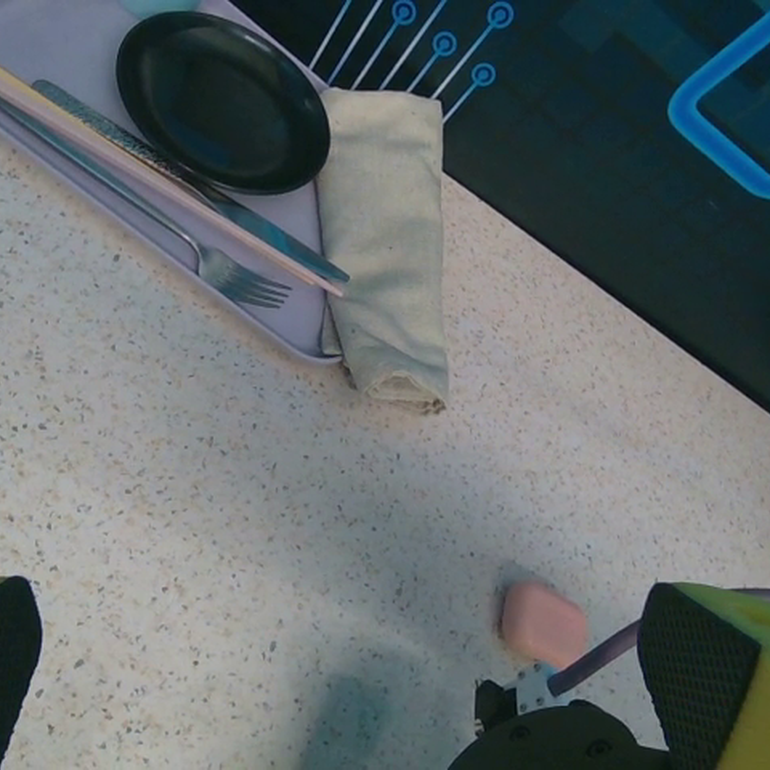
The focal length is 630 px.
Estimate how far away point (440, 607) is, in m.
0.380
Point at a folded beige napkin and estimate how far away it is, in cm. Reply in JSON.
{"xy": [387, 239], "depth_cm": 43.6}
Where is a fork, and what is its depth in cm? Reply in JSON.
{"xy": [201, 257], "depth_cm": 37.9}
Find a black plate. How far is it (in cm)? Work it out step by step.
Position in the image: (223, 100)
Edge pixels: (120, 48), (326, 156)
Span in pixels = sqrt((326 - 120)^2 + (156 - 48)^2) = 233 px
Physical span: about 15.0 cm
Depth = focal length * physical span / span in pixels = 630 * 15.0 / 233 = 40.6 cm
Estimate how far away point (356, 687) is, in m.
0.338
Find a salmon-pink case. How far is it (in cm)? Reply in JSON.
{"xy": [543, 621], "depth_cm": 38.7}
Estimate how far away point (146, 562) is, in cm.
31.1
